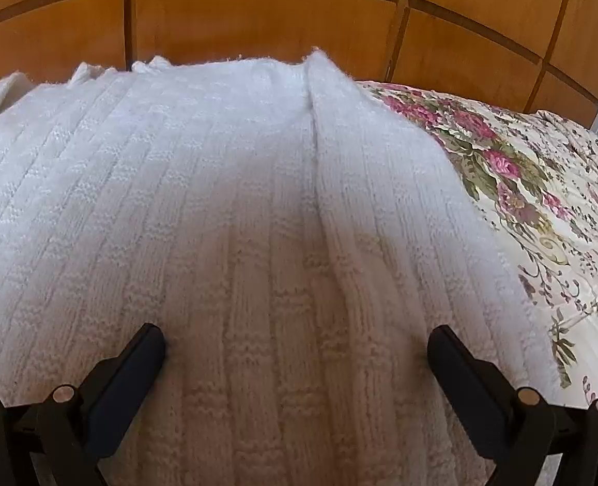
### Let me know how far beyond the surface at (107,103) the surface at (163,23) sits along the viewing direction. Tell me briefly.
By about 113 millimetres.

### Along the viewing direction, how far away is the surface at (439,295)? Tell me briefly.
It's about 125 millimetres away.

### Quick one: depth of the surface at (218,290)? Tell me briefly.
The surface at (218,290) sits about 117 millimetres away.

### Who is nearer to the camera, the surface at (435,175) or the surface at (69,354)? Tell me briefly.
The surface at (69,354) is nearer.

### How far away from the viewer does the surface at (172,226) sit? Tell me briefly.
Depth: 135 millimetres.

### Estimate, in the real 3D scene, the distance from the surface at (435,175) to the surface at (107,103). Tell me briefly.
Best guess: 250 millimetres.

